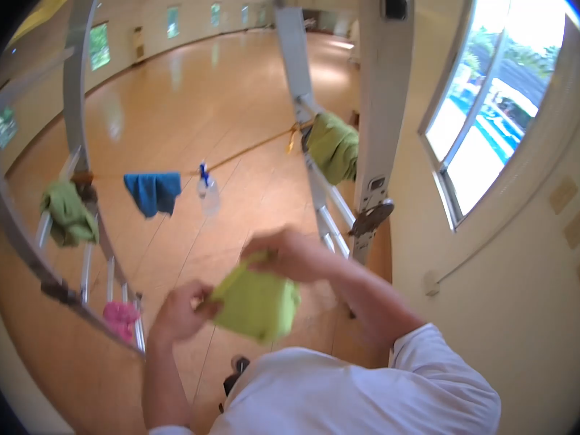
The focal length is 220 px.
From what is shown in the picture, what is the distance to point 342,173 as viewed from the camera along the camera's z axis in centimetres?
40.5

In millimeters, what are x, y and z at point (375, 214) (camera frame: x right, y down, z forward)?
(191, -8, 472)

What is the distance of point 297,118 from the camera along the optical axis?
60.3 cm

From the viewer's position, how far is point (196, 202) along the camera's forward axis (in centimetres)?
193.5

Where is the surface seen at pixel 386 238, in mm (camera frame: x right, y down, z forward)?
(887, 193, 1918)

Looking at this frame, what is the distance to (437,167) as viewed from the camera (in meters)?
1.245

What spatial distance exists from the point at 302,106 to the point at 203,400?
1774mm

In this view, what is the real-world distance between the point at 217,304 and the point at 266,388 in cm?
15.9

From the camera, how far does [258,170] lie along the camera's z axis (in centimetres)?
231.7

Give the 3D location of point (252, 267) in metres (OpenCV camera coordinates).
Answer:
(-0.056, 0.073, 0.321)

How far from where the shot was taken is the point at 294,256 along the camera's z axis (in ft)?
0.972

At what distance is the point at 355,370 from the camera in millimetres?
254

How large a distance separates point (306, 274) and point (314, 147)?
0.851 feet

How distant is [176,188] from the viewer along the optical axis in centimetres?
62.0

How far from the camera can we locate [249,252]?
0.313 metres
